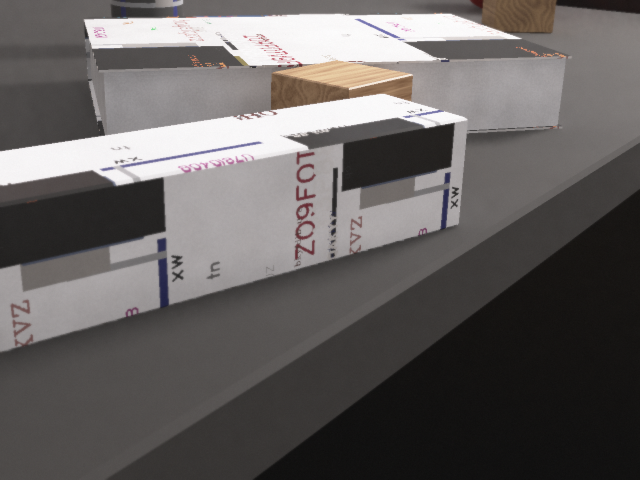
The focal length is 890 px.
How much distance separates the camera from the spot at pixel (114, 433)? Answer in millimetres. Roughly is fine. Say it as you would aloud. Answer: one hundred eighty-five millimetres
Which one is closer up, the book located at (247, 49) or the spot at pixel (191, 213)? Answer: the spot at pixel (191, 213)
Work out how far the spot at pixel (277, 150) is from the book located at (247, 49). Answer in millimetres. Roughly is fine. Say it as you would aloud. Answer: one hundred seventy-six millimetres
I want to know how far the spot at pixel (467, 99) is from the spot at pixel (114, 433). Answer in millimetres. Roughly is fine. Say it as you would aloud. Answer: two hundred seventy-three millimetres
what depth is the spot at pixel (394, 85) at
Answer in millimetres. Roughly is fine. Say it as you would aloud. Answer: three hundred thirty-nine millimetres
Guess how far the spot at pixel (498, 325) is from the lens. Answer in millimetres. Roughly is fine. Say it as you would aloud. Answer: one thousand one hundred one millimetres
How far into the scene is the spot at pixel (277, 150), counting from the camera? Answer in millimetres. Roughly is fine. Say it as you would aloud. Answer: two hundred forty-eight millimetres
